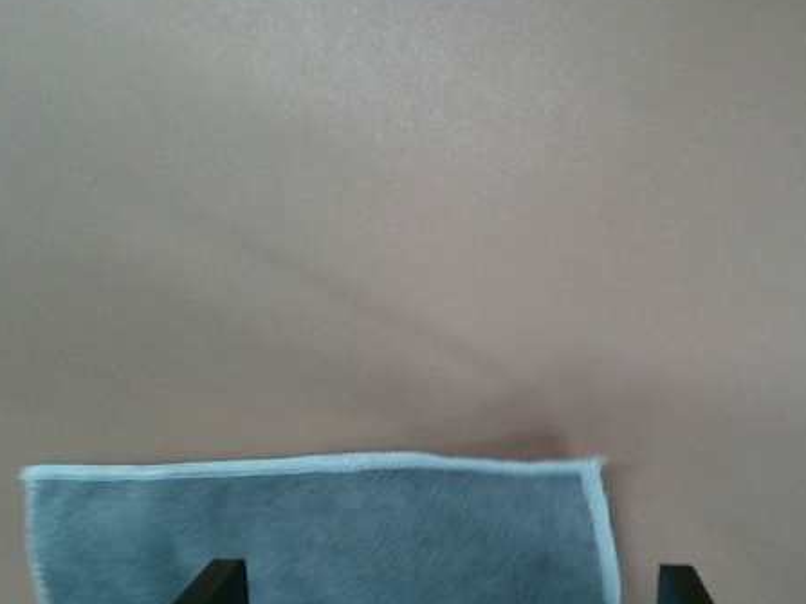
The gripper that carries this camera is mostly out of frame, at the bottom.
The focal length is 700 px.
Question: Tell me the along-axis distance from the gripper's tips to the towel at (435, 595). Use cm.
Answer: Approx. 8.8cm.

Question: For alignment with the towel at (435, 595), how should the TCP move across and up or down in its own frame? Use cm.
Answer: 1.4cm to the left and 5.1cm down.

